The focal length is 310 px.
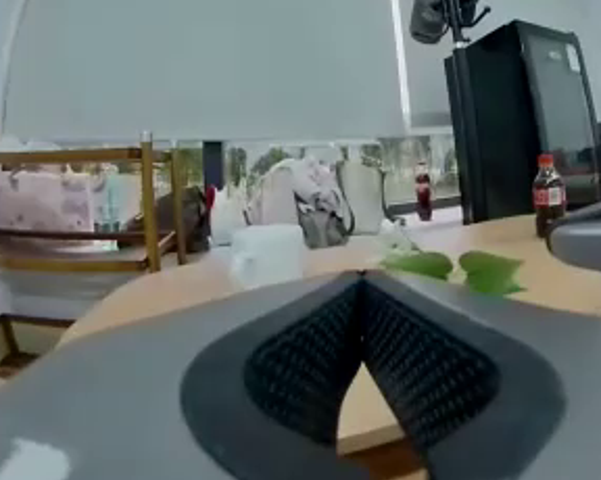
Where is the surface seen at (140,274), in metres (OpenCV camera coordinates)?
(-0.330, 0.085, 0.677)

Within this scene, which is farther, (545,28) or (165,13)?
(165,13)

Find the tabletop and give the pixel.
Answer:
[224,293]

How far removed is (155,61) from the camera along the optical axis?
3.681 feet

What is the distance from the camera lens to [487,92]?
2.838ft

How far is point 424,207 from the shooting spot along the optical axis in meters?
1.27

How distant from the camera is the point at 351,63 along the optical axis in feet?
4.03

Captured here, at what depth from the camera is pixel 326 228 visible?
42.35 inches

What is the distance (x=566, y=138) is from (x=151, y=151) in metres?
1.19

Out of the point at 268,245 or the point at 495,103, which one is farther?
the point at 495,103

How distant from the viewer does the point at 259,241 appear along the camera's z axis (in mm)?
438

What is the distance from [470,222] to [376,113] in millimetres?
665

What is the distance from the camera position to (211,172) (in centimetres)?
125.9

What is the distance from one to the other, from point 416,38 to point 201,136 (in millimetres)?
902

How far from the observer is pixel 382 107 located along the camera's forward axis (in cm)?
128.6

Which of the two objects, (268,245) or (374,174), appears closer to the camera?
(268,245)

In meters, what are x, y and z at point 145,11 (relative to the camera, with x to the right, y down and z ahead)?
(-0.717, -0.890, 1.067)

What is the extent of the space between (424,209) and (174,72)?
118.7cm
